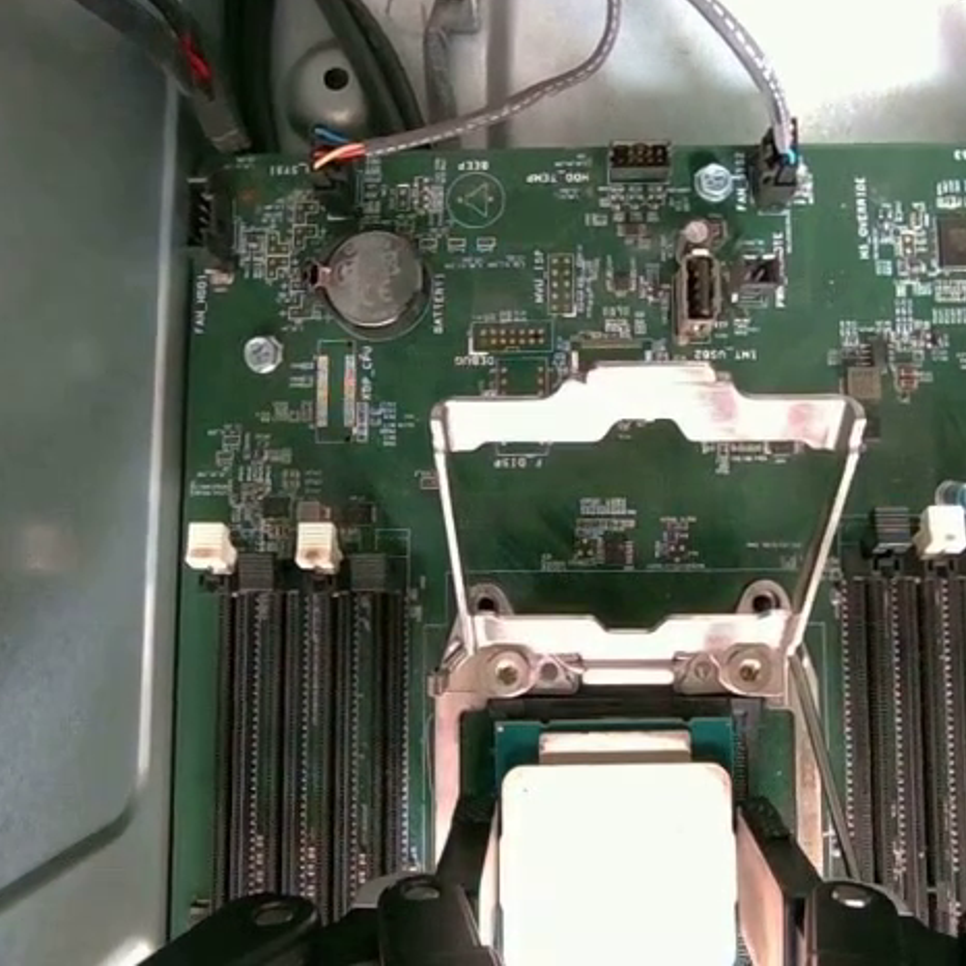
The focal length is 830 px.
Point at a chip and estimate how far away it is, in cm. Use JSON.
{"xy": [962, 231], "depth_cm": 17.0}
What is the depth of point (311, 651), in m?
0.162
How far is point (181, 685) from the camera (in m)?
0.164
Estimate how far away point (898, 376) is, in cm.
16.8
